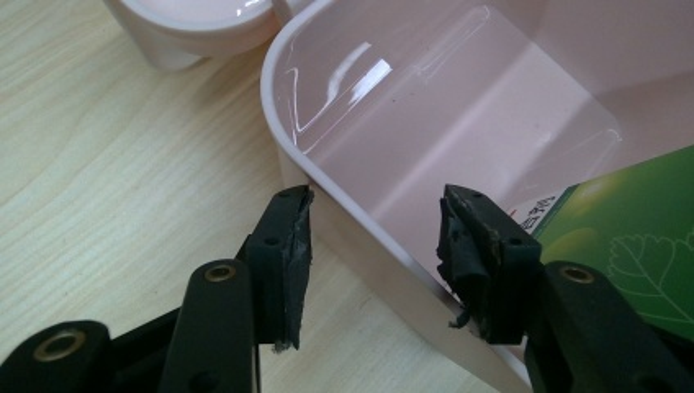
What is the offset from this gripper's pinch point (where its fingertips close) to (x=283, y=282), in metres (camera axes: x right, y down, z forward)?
(-0.023, 0.010, -0.039)

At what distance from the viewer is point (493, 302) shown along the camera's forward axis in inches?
3.04

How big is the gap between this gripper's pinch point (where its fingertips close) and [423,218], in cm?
11.2

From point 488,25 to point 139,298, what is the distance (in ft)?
0.937

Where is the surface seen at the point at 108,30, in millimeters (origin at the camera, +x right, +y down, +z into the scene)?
(-145, -101, 214)

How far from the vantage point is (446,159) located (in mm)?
229

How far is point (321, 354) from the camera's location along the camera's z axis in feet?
0.641

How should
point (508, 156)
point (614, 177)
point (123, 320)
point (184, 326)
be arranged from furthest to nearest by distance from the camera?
point (508, 156) > point (123, 320) > point (614, 177) > point (184, 326)

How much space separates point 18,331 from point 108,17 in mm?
183

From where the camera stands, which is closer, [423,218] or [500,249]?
[500,249]

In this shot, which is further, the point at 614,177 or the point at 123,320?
the point at 123,320

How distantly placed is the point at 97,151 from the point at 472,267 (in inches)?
8.32

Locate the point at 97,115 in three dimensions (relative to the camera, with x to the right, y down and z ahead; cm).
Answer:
(-14.4, -4.7, 20.3)

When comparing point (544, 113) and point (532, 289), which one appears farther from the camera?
point (544, 113)

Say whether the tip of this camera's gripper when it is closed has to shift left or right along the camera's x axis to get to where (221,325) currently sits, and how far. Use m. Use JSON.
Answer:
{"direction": "left", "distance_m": 0.030}

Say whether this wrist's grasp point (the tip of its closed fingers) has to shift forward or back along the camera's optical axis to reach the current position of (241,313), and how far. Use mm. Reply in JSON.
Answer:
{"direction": "back", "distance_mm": 53}

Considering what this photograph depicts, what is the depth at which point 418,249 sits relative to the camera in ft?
0.704

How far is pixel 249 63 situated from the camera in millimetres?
223

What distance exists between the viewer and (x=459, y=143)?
233mm

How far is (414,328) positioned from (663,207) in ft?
0.450

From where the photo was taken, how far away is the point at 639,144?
250 mm

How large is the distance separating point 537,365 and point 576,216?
9.3cm

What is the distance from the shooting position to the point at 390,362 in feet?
0.655

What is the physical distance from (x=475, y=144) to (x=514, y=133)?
31 mm

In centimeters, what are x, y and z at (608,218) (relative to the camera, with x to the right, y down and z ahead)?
(8.6, 0.7, 11.6)

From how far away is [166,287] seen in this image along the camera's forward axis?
0.627 ft

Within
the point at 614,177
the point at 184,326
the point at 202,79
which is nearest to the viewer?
the point at 184,326
